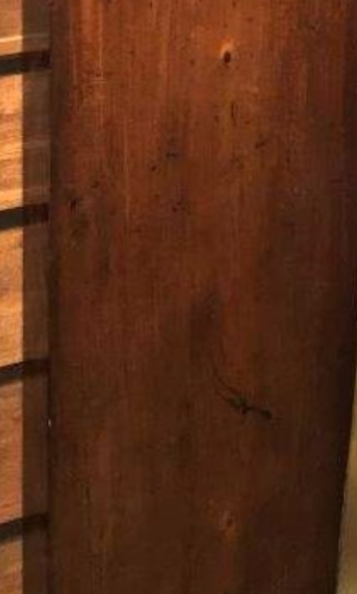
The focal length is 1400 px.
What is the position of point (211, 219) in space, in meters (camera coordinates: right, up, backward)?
(0.03, 0.08, -1.48)

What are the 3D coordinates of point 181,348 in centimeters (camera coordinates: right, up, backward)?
(0, -5, -153)

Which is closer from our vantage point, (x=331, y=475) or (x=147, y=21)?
(x=147, y=21)

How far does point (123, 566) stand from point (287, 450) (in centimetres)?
23

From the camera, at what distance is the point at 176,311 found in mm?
1507

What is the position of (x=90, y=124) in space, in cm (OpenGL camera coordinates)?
(-9, 17, -135)

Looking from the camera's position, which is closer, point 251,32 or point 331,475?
point 251,32

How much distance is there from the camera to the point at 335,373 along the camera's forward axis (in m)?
1.66

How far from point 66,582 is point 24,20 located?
0.63 m

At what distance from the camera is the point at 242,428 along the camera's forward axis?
1.62 meters

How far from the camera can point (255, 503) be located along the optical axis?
5.52ft

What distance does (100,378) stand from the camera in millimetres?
1487

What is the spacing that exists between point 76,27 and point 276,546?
0.73m

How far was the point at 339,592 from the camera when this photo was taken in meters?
1.99

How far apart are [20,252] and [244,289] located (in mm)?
262

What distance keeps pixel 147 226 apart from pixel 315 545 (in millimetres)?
534

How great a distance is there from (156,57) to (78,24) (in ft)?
0.33

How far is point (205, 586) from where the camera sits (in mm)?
1697

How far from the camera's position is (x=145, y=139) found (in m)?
1.39

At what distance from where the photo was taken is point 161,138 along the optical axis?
140cm
